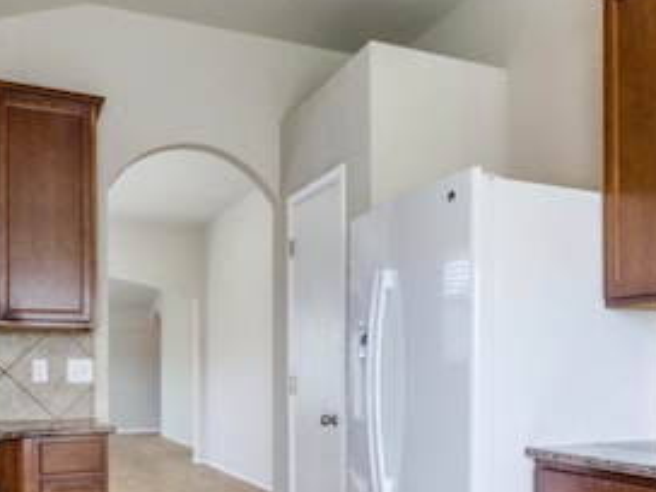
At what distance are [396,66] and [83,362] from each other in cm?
200

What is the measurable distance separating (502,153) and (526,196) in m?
1.25

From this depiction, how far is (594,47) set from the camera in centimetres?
315

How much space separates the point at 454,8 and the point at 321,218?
51.0 inches

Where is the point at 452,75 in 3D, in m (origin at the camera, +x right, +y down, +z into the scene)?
(0.56, -0.74, 3.63)

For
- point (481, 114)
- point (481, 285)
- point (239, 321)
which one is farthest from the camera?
point (239, 321)

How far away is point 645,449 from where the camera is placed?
2.31 metres

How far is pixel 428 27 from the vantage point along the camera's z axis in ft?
14.5

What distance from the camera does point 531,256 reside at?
2.44 m

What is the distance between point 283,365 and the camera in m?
4.39

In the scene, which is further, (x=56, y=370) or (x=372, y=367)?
(x=56, y=370)

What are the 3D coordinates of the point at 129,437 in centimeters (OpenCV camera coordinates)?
(-306, 298, 1213)

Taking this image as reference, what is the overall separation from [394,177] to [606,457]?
1627 mm

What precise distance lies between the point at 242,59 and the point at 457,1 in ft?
3.88

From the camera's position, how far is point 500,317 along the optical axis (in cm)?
236

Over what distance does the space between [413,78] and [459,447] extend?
1.78 meters

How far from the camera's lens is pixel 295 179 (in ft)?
13.9

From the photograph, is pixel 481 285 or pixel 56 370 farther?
pixel 56 370

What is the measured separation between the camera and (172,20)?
4325 millimetres

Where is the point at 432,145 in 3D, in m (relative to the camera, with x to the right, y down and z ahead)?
(0.47, -0.43, 3.56)

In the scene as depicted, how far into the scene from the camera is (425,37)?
14.7ft

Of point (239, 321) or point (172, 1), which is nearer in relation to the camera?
point (172, 1)

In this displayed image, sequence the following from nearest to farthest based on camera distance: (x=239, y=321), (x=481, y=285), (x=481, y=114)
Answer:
(x=481, y=285), (x=481, y=114), (x=239, y=321)
